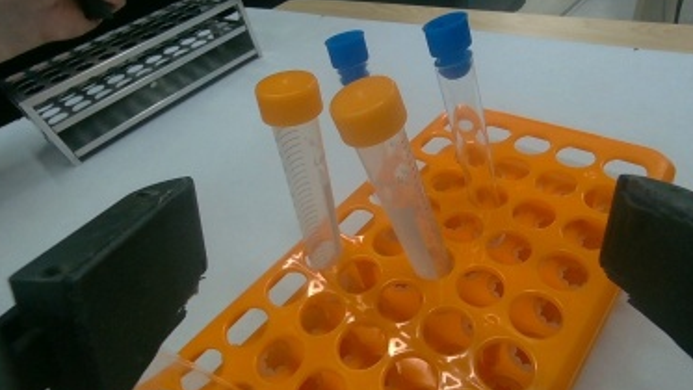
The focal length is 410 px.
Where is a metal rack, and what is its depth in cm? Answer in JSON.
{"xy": [93, 91], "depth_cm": 40.2}
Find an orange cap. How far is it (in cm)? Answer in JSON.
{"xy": [366, 106], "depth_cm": 11.0}
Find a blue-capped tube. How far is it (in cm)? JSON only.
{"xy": [448, 36], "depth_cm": 13.9}
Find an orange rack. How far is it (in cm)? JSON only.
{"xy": [379, 342], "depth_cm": 14.9}
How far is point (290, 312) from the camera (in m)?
0.16
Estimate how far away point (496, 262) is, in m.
0.16
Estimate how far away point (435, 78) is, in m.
0.38
